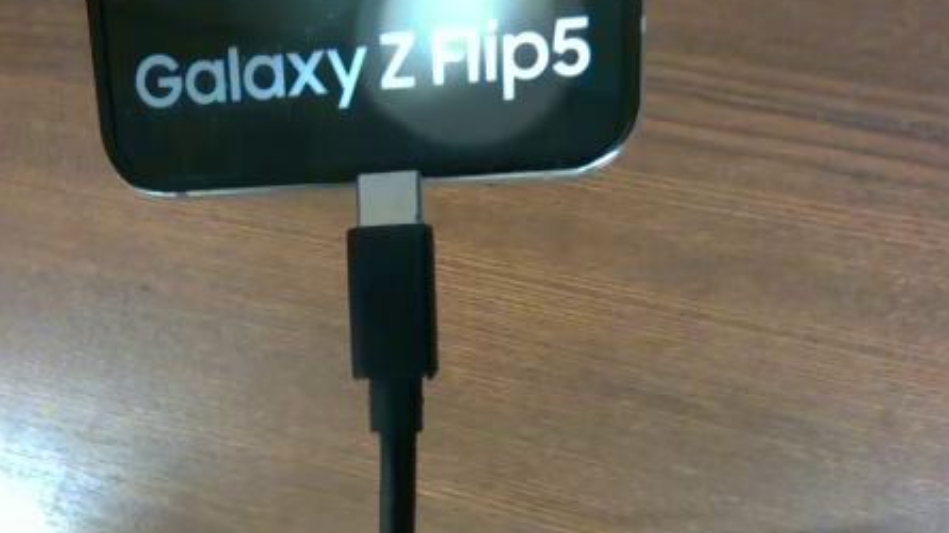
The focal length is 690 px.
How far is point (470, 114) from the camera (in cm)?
8.5
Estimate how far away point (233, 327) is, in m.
0.337
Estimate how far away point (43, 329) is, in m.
0.361
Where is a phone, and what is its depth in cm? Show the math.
Location: (276, 84)
Opposite edges: (97, 89), (640, 89)
Apparent size = 640 - 97 = 543 px
Physical size ≈ 6.9 cm
Distance = focal length * physical size / apparent size = 690 * 6.9 / 543 = 8.8 cm
